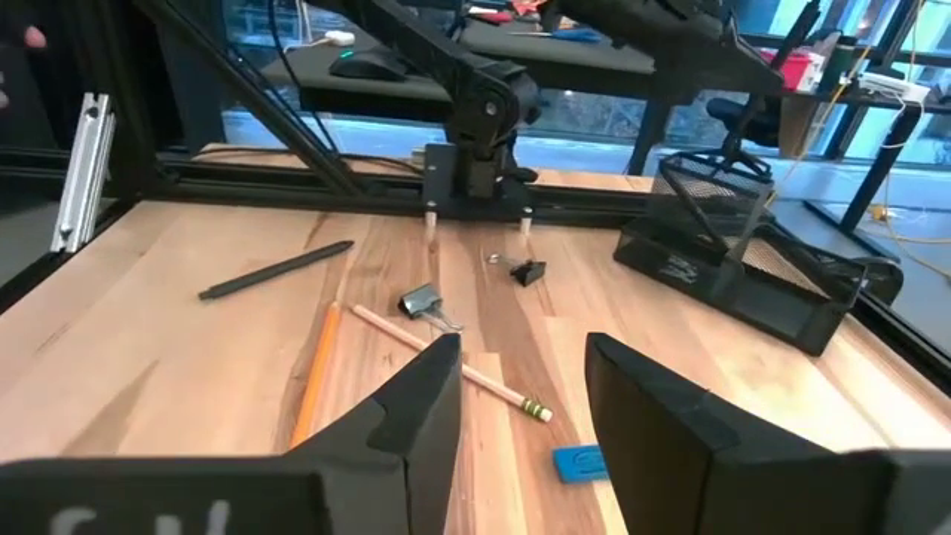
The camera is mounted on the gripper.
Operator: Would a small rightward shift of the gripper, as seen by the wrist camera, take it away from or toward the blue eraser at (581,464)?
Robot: toward
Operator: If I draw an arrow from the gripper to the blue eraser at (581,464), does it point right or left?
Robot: right
